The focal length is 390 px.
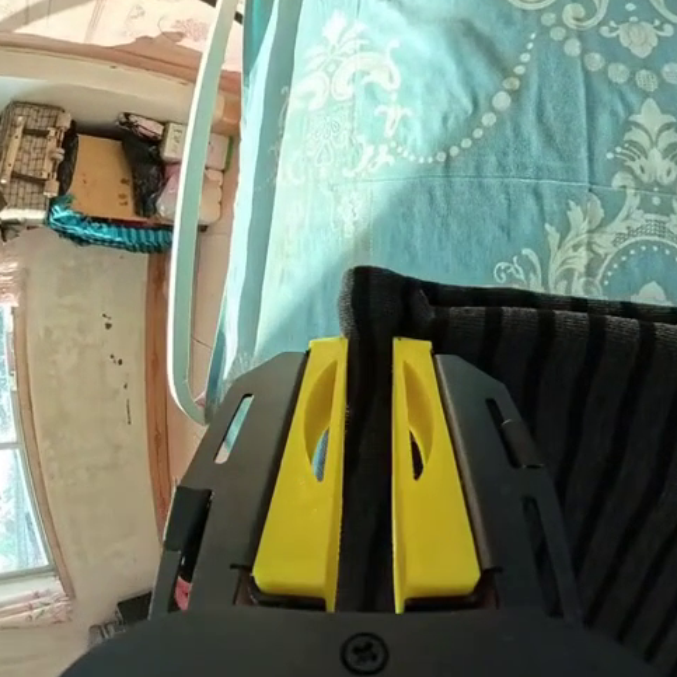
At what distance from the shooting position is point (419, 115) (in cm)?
31.8

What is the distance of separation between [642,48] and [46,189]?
1.710 m

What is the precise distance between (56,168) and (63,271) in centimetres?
85.5

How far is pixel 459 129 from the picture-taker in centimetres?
29.0

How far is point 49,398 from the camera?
6.357ft

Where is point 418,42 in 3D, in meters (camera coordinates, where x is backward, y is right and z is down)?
(-0.311, 0.072, -0.286)

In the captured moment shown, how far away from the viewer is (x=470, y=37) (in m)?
0.271

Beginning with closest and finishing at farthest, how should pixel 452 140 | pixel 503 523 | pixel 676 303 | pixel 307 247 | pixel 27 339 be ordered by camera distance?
1. pixel 503 523
2. pixel 676 303
3. pixel 452 140
4. pixel 307 247
5. pixel 27 339

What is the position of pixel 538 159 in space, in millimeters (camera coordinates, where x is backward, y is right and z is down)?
(-242, 142, -131)

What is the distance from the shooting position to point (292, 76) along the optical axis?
463 millimetres

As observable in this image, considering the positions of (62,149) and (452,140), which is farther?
(62,149)

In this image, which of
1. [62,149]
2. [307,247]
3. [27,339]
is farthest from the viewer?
[27,339]

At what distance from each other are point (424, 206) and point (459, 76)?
0.122 m

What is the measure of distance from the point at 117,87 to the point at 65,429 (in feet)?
6.215

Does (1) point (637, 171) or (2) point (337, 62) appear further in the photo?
(2) point (337, 62)

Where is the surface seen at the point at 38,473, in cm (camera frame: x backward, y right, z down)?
(-191.4, -184.5, 79.4)

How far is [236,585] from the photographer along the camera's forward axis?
57mm

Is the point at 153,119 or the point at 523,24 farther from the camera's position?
the point at 153,119

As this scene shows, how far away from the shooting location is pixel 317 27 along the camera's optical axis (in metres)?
0.419

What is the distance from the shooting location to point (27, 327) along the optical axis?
1799 millimetres

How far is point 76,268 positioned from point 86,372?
60.5 centimetres

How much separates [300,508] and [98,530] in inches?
117.19

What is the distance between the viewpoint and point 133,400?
2303 mm
